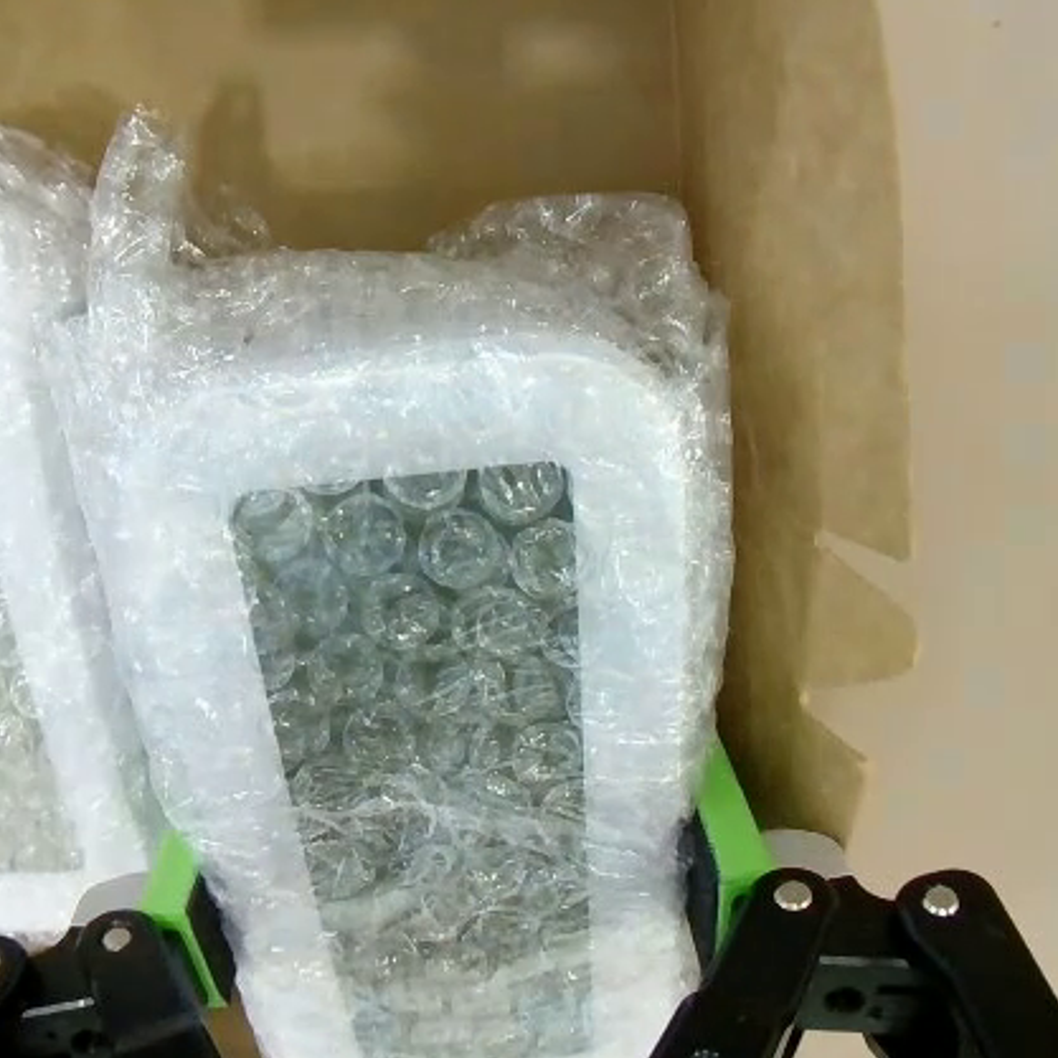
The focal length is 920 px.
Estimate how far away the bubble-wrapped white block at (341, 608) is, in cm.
11.4
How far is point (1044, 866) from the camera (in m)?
0.224
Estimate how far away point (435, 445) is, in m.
0.101
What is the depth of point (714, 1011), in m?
0.085
